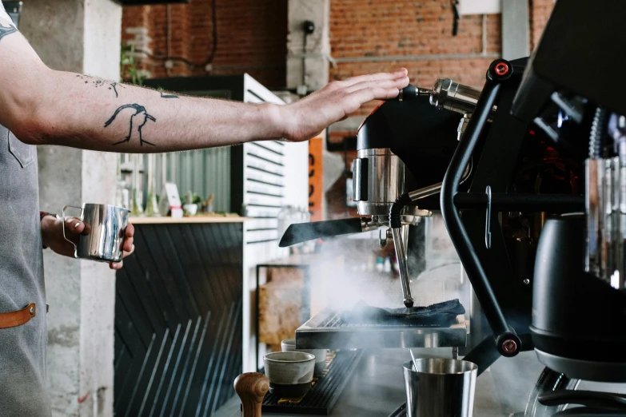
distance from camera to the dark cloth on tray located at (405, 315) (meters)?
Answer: 1.260 meters
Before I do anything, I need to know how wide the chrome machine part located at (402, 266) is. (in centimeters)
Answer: 1.1 centimeters
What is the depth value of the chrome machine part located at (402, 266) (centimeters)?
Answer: 128.8 centimeters
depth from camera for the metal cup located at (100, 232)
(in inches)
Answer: 57.4 inches
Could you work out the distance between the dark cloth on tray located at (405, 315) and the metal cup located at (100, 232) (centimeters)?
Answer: 53.6 centimeters
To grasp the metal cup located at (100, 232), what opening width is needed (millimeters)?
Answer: 95 millimeters
